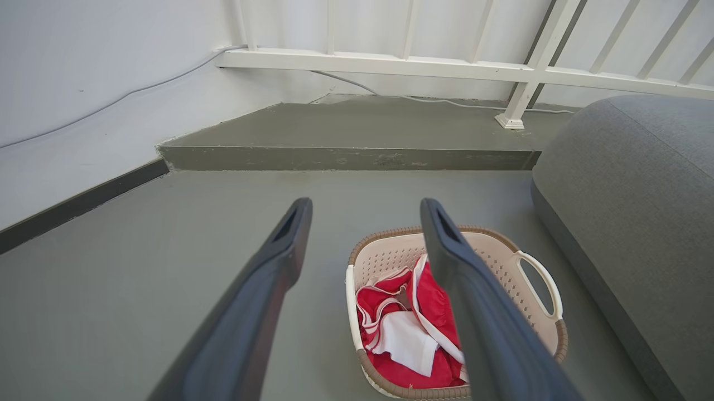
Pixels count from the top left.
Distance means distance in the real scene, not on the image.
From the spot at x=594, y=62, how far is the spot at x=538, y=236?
58.7 cm.
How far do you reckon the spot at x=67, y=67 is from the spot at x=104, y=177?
24.4 cm.
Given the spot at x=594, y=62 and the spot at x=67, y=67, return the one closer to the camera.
The spot at x=67, y=67.
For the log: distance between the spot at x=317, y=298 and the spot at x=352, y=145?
40.0 cm.
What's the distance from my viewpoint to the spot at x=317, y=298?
49.9 cm.
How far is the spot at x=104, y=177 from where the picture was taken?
59.3 cm.
